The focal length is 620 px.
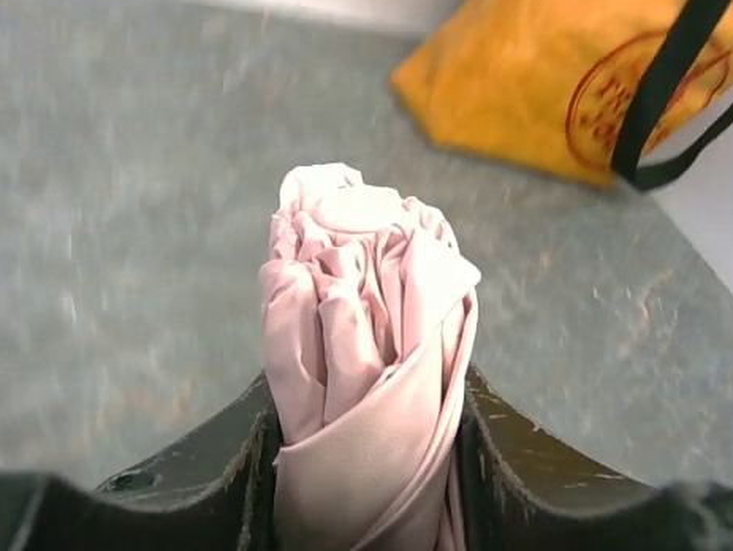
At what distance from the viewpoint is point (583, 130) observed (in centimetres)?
60.2

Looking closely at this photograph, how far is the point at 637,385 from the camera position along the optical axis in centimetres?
49.9

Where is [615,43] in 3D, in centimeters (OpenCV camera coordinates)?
(22.0, -20.5, 54.3)

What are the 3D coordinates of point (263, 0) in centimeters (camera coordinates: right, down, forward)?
(-10.2, -27.4, 62.4)

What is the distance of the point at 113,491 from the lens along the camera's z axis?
2.90 inches

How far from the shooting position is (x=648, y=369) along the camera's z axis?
0.520 m

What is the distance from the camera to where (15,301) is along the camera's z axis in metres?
0.317

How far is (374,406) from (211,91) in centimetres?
45.9

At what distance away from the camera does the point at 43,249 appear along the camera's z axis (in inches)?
13.54

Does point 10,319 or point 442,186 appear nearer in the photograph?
point 10,319

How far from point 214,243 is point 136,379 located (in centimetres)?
11.0

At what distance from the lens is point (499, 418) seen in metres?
0.099

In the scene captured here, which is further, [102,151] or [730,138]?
[730,138]

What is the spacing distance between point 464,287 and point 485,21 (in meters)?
0.526

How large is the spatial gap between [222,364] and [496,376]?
0.194m

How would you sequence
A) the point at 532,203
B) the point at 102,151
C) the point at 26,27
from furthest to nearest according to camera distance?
the point at 532,203, the point at 26,27, the point at 102,151

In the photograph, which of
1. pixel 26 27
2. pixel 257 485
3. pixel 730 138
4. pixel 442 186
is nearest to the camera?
pixel 257 485

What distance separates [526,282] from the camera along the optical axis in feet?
1.707

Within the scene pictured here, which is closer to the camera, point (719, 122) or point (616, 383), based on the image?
point (616, 383)

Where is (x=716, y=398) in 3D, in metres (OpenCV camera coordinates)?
(0.311, 0.109, 0.537)

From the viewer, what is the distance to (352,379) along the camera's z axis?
0.289 ft

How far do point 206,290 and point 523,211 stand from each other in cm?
33.5

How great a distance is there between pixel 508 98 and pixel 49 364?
1.448ft
